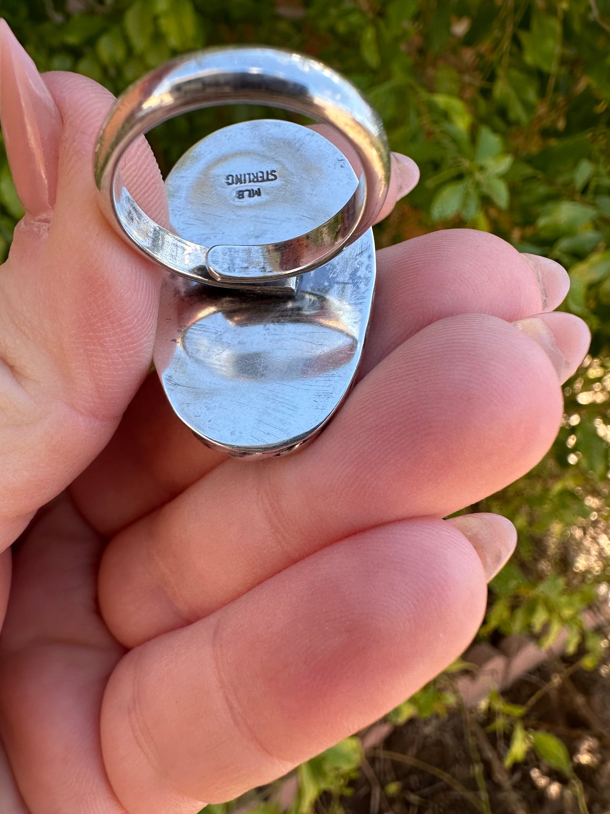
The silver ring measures 2.1 cm across.
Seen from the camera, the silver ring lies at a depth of 7.5 cm.
